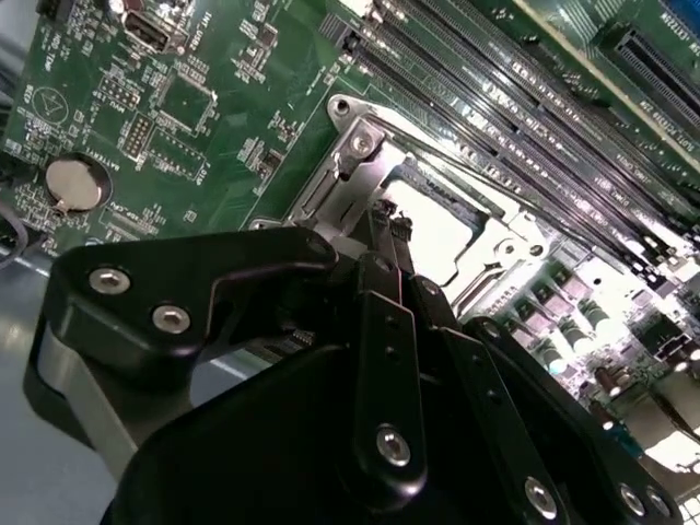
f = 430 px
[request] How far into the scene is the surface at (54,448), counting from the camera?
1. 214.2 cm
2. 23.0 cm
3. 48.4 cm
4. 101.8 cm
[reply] 2
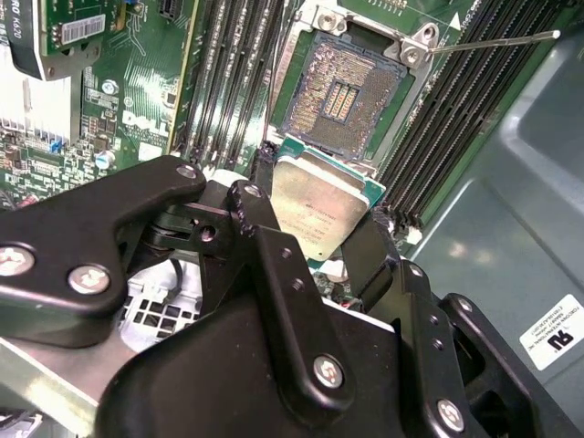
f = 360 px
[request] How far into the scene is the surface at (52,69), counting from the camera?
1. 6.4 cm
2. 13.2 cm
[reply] 2
